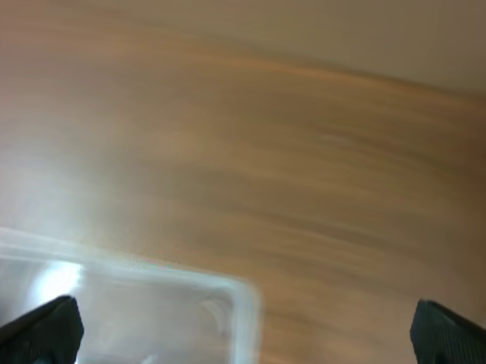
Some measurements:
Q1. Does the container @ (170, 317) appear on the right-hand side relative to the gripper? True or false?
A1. False.

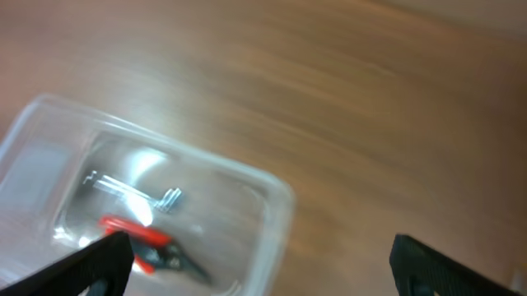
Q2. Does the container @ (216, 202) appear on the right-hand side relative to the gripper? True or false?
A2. False.

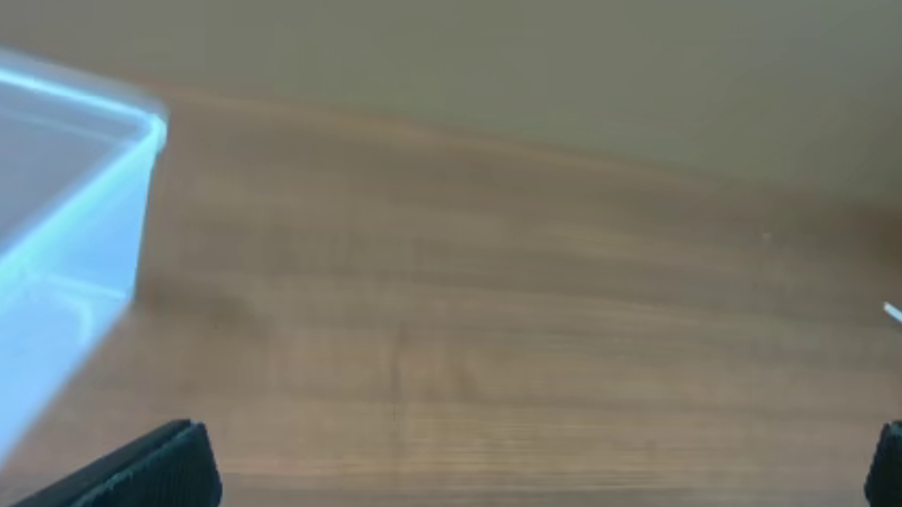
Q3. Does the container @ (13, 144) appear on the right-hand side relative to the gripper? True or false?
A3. False.

